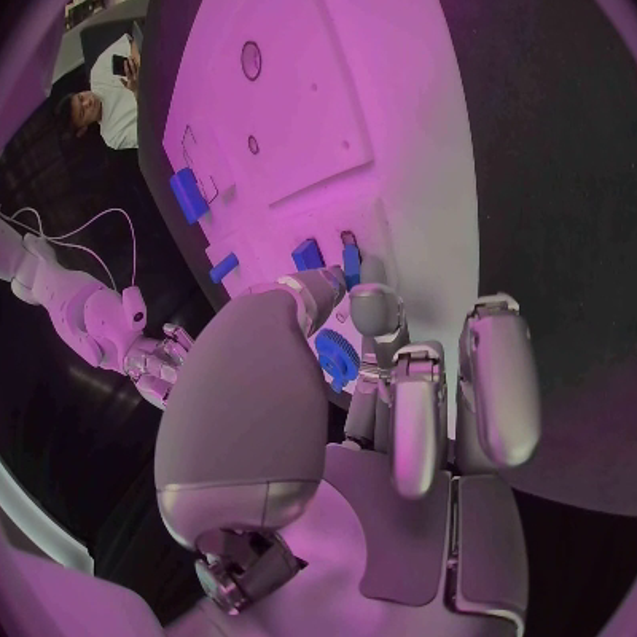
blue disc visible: yes
